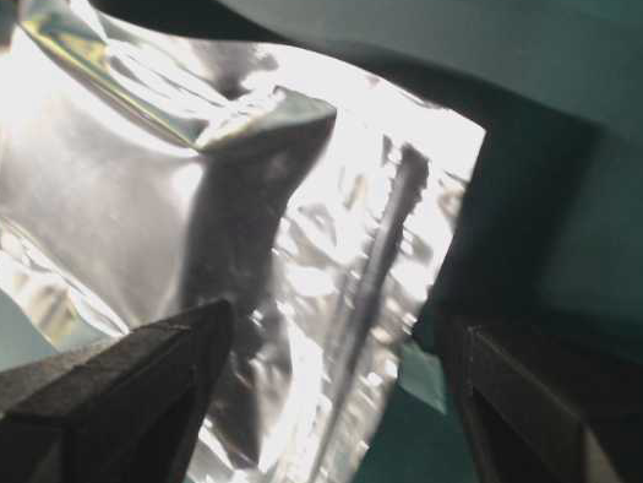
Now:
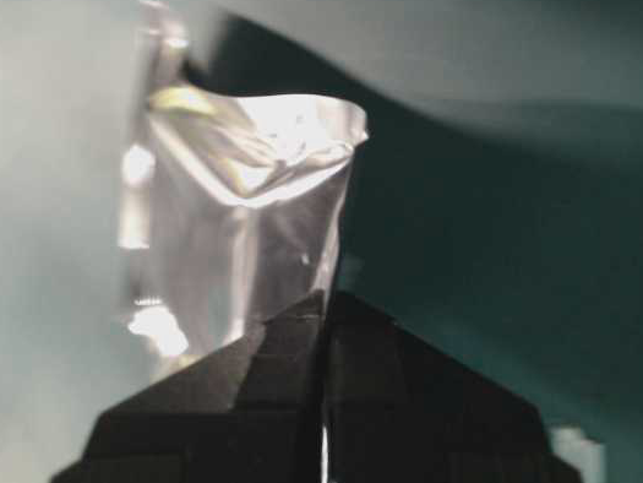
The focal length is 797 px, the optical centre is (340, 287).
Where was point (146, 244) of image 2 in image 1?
out of view
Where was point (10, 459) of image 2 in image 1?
out of view
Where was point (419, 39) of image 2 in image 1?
out of view
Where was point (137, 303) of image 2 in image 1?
out of view
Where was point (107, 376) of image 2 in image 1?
out of view
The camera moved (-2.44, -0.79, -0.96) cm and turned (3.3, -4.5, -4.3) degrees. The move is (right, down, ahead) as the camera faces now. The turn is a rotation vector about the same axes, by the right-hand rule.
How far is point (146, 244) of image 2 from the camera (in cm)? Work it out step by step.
Same point in image 1: out of view, so can't triangulate
Depth by eye ≈ 28.8 cm
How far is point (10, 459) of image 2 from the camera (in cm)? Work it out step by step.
Same point in image 1: out of view, so can't triangulate
Depth by eye ≈ 40.9 cm
